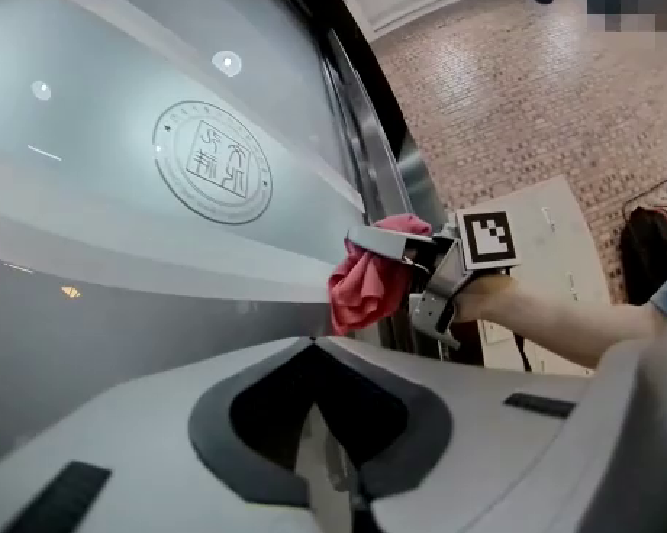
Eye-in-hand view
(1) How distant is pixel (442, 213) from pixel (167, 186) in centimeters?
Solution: Estimated: 145.5 centimetres.
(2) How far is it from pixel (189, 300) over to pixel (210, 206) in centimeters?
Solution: Around 7.5 centimetres, point to point.
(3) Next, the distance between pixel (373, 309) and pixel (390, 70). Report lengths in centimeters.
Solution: ~353.6 centimetres
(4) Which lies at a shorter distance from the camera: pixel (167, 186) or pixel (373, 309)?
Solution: It's pixel (167, 186).
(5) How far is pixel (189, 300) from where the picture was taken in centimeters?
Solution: 12.2 centimetres, roughly.
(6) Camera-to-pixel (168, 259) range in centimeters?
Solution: Its depth is about 11.3 centimetres.
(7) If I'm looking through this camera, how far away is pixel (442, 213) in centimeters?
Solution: Roughly 130.0 centimetres.
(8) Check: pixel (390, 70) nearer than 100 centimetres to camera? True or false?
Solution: false
